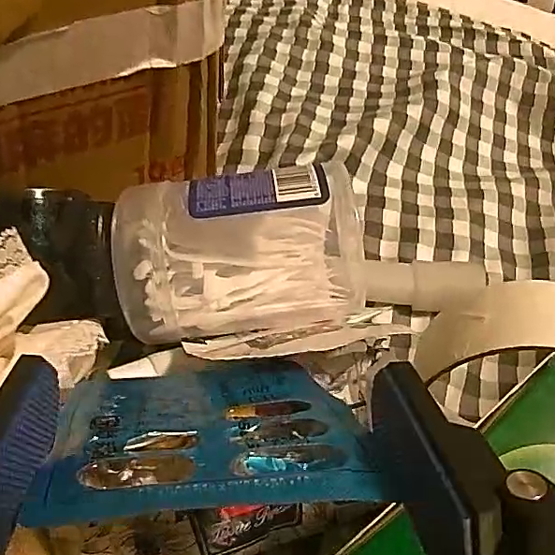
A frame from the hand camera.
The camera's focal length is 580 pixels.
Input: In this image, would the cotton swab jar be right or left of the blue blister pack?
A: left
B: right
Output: B
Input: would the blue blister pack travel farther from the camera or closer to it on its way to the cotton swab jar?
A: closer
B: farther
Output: B
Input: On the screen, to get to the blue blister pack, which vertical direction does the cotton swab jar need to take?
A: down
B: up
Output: A
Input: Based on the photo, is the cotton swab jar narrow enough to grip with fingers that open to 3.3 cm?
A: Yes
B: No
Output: B
